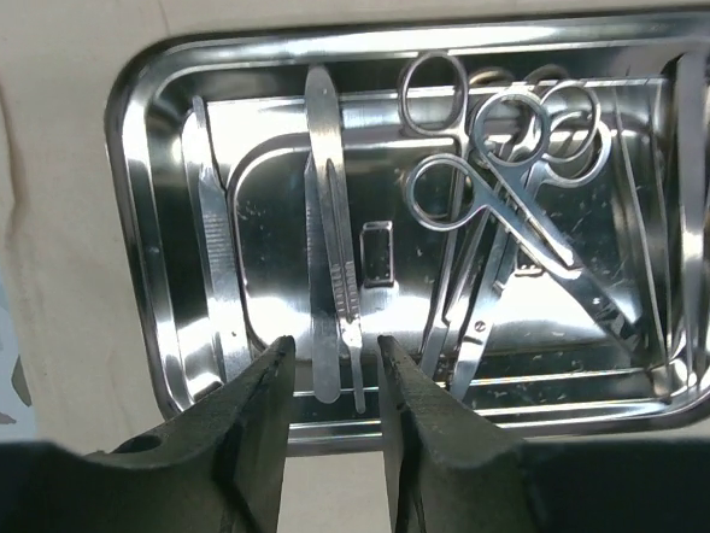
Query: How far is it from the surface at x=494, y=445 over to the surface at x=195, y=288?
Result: about 14.9 centimetres
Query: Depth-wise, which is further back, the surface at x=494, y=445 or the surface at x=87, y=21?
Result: the surface at x=87, y=21
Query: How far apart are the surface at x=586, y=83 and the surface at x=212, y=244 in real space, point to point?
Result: about 15.2 centimetres
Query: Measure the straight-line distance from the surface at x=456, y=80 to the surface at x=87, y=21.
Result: about 13.2 centimetres
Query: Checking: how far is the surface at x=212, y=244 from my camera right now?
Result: about 18.5 centimetres
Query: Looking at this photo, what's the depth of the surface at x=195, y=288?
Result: about 18.9 centimetres
